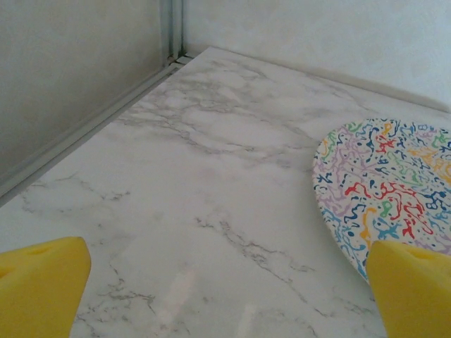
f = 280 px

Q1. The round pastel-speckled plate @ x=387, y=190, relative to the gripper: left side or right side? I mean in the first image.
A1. right

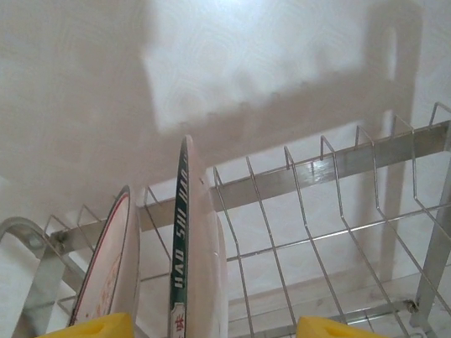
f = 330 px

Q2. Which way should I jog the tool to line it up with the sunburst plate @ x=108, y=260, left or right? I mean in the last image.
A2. left

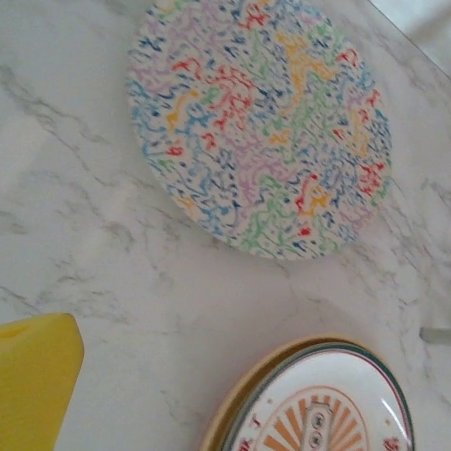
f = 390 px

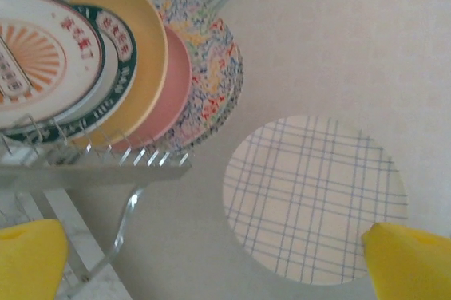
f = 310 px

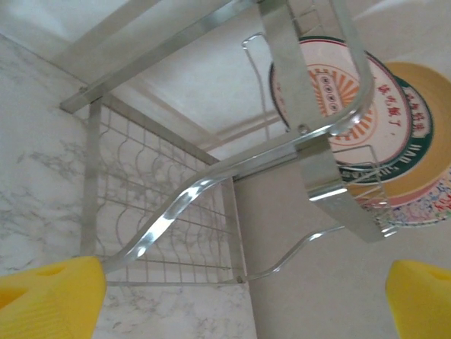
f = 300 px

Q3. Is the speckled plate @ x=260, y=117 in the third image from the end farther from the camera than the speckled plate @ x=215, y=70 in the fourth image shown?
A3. Nope

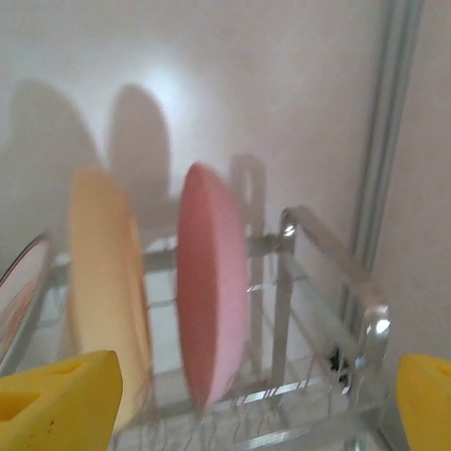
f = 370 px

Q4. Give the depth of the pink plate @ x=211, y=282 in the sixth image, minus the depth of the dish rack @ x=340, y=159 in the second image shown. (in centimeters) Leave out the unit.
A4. -5

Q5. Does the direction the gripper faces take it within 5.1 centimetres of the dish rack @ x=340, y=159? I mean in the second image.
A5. Nope

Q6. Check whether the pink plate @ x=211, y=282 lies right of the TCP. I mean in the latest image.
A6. Nope

